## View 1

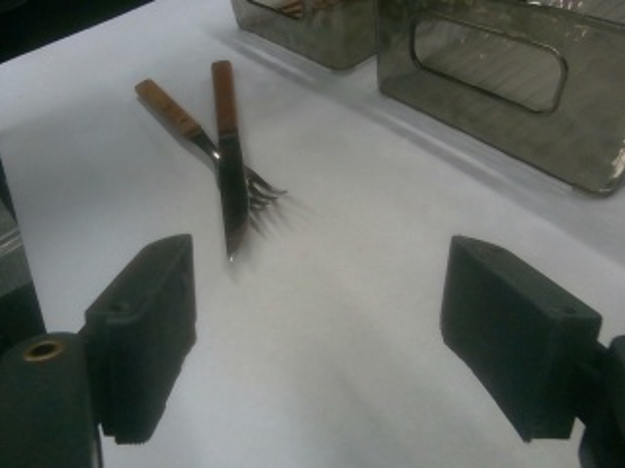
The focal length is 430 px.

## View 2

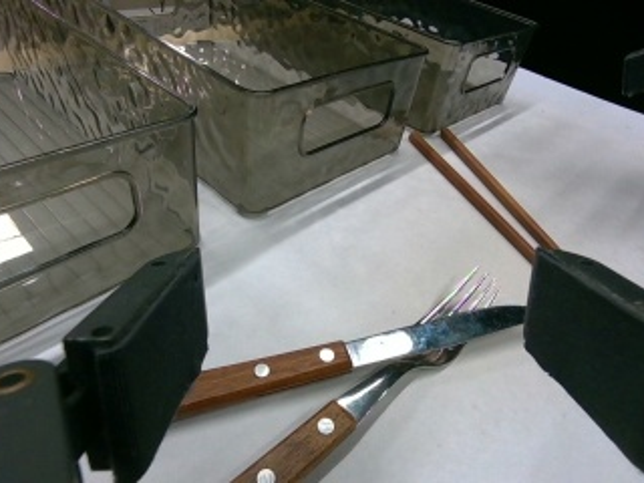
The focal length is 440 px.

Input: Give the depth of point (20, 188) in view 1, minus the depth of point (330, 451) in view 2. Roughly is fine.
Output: 5 inches
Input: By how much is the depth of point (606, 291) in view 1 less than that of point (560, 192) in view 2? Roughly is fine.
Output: 6 inches
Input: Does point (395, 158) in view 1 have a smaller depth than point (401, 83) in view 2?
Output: Yes
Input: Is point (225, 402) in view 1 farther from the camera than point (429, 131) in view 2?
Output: No
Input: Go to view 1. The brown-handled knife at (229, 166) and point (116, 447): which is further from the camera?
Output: The brown-handled knife at (229, 166)
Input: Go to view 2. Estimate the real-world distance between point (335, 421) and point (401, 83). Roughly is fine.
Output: 8 inches
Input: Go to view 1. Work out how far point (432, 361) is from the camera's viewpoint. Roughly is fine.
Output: 7 inches
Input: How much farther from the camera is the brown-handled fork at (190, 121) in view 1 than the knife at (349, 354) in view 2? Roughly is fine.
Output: 4 inches
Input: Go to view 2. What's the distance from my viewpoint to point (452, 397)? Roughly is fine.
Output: 7 inches
